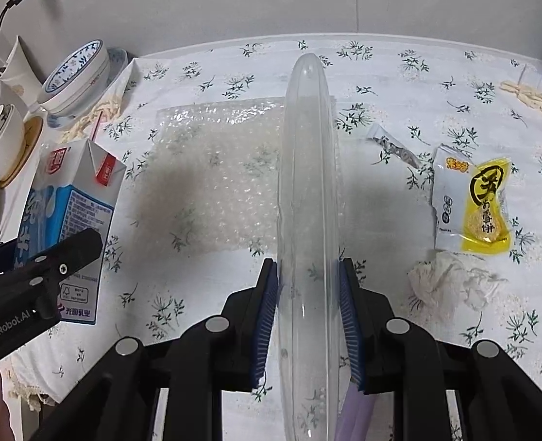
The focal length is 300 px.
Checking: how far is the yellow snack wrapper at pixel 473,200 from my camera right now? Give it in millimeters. Looks like 229 millimeters.
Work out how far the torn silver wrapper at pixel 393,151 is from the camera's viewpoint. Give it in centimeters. Maybe 27.2 centimeters.
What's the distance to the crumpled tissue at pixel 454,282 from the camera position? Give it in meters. The depth is 0.184 meters.
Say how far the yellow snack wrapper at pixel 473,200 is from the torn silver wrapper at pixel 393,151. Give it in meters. Somewhere around 0.093 meters.
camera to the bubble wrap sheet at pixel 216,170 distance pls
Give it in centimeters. That's 31.2 centimeters.
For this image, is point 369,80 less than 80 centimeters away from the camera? Yes.
